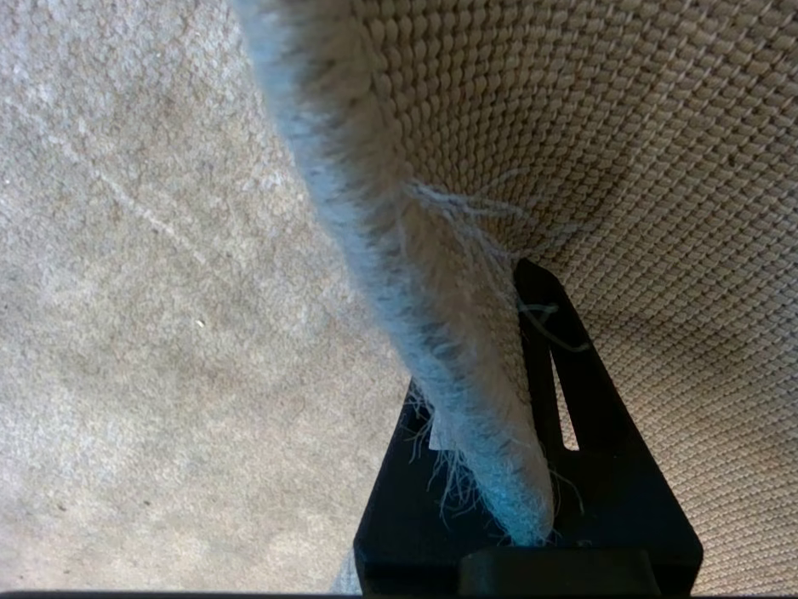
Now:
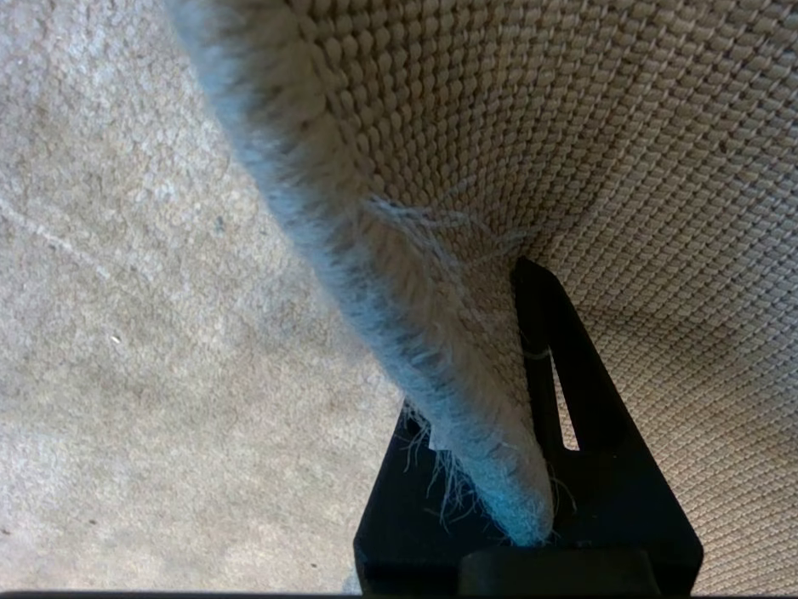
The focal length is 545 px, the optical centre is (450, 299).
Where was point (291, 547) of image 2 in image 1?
[336, 538]
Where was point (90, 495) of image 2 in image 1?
[149, 476]
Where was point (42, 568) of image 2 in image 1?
[91, 546]
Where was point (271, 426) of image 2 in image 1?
[336, 416]
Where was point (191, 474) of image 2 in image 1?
[250, 460]
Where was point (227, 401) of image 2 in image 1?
[297, 389]
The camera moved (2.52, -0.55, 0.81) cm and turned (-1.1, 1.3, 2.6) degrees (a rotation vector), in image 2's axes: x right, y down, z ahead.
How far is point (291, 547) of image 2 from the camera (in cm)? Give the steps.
Same point in image 1: (336, 538)
Lens distortion: small
Without the rotation = (336, 538) rotated by (1.1, -1.3, -2.6) degrees = (335, 532)
Parallax in x = 335 - 291 = 44 px
Pixels from centre = 335 - 450 = -115 px
Depth = (focal length * move right - pixels from centre * move ahead) / parallax = (545 * 2.52 - (-115) * 0.81) / 44 = (1373.4 - (-93.15)) / 44 = 1466.55 / 44 = 33.3 cm
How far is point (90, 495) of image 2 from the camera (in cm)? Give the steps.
Same point in image 1: (149, 476)
Lens distortion: too large to triangulate
Depth by eye ~ 28.8 cm
